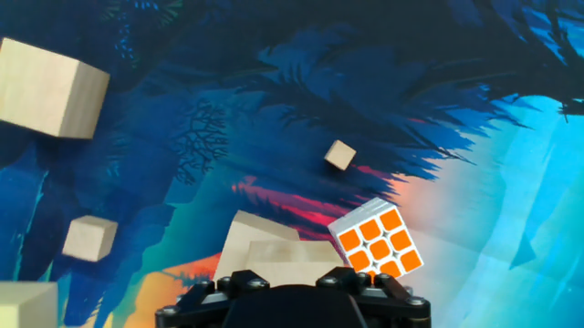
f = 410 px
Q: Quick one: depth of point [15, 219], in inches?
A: 14.9 inches.
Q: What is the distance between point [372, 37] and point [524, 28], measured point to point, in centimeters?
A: 14.4 centimeters.
